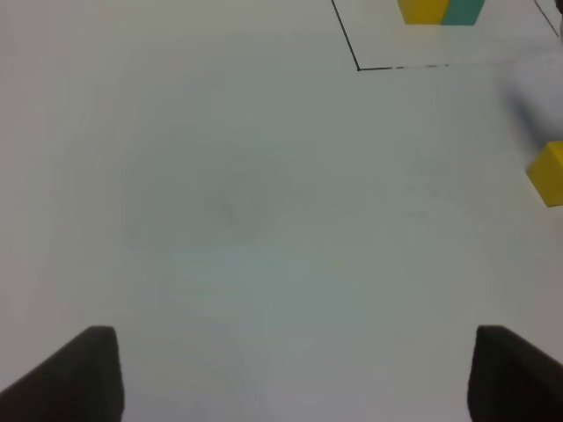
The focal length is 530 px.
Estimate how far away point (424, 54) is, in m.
0.531
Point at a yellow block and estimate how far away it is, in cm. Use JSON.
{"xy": [546, 170], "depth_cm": 43.4}
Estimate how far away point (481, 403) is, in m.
0.117
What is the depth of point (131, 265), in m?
0.373
